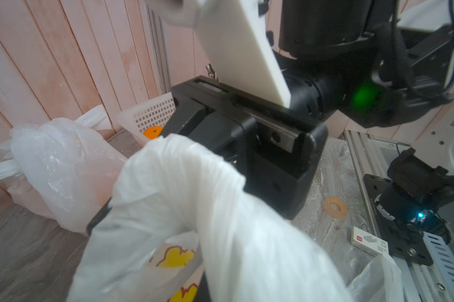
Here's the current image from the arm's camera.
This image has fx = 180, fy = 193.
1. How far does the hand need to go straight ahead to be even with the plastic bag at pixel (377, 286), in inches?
3.7 in
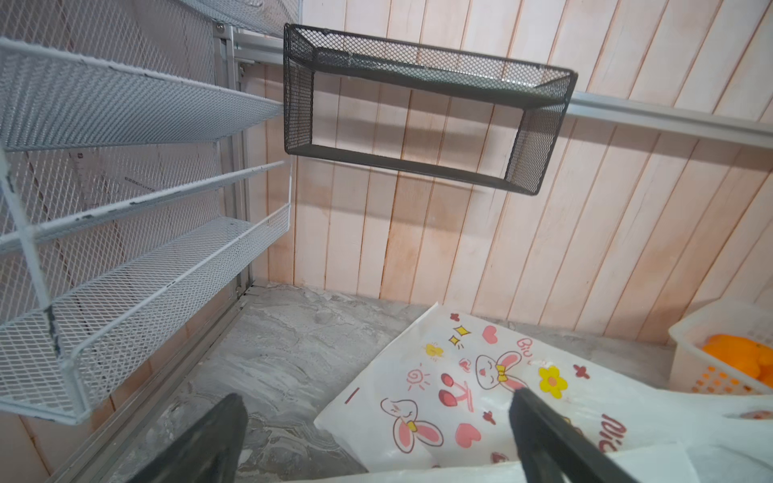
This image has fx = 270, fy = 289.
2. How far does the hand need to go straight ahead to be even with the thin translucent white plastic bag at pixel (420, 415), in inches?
5.5 in
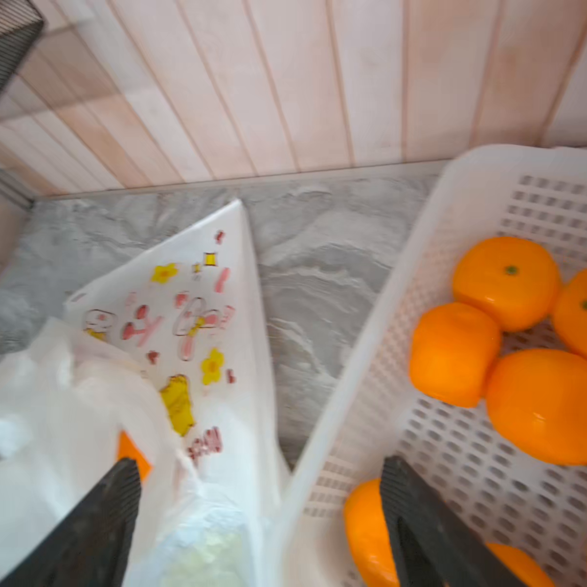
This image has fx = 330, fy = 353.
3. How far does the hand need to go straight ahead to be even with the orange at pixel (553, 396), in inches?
4.1 in
